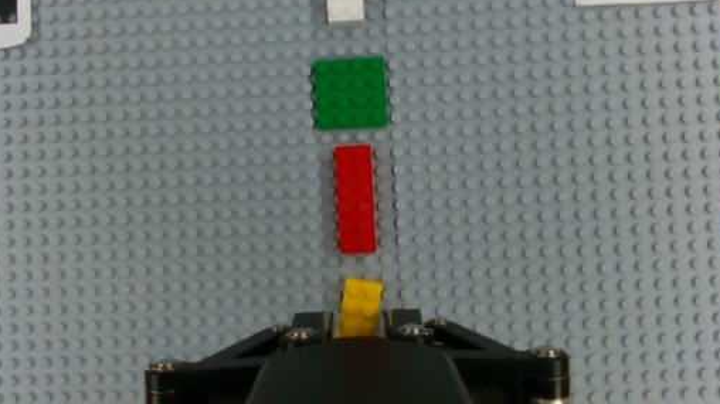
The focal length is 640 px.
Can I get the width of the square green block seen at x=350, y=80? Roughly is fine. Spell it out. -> three centimetres
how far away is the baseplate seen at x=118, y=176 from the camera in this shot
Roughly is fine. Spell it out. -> twenty-nine centimetres
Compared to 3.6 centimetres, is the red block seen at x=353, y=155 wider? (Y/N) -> N
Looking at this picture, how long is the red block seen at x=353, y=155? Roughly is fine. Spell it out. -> five centimetres
